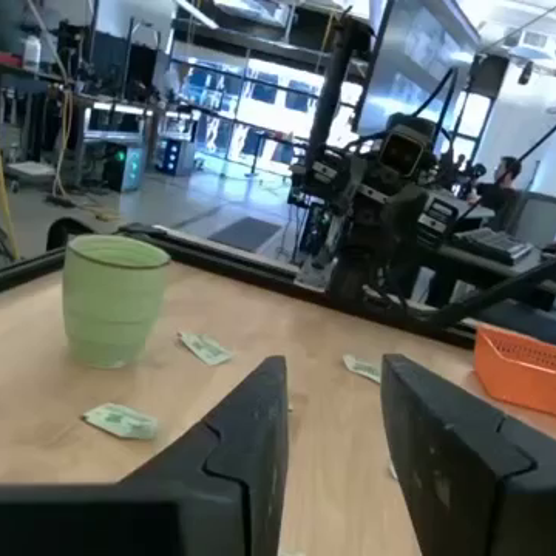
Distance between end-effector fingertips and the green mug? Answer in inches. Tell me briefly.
The fingertips are 13.1 inches from the green mug.
